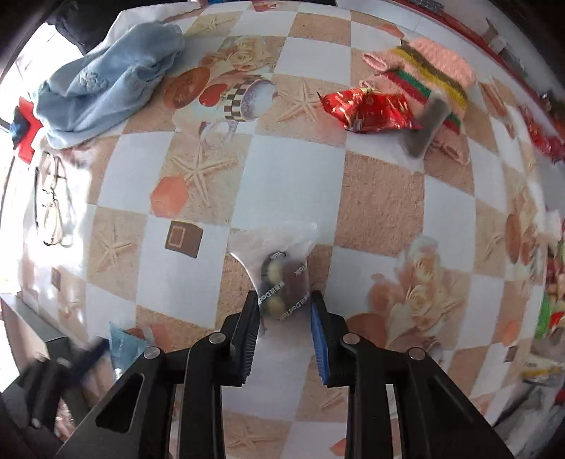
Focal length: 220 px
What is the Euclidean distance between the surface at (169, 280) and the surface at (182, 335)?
0.037 m
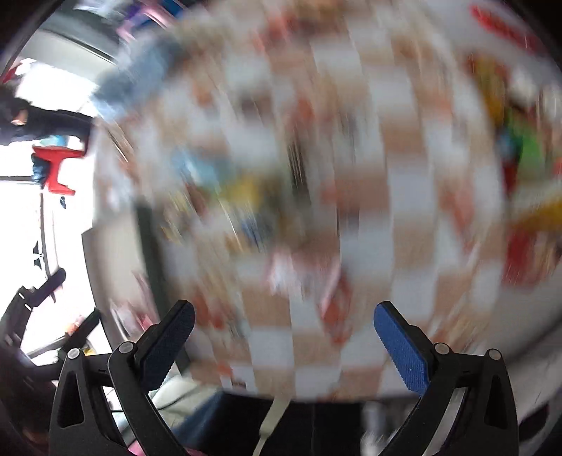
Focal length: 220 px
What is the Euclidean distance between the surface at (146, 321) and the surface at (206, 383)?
0.145 m
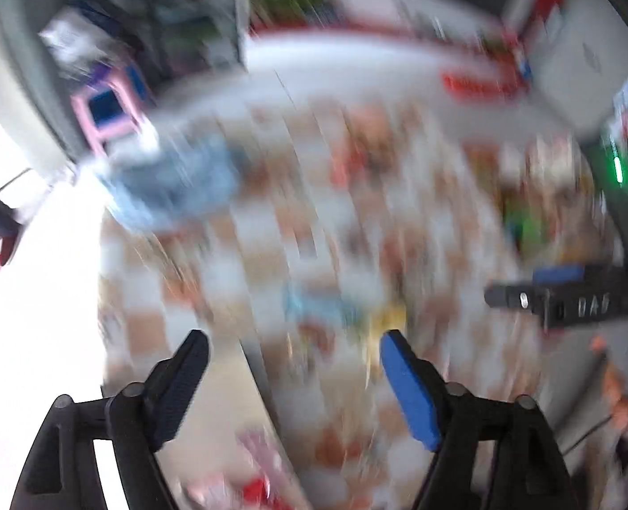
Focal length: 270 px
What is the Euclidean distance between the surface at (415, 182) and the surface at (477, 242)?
0.165 m
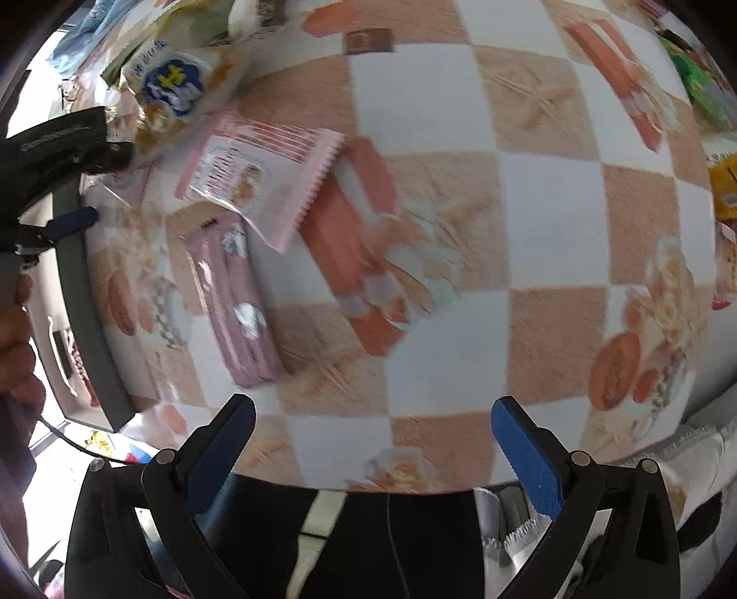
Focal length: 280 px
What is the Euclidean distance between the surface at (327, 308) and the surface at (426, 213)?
0.082 m
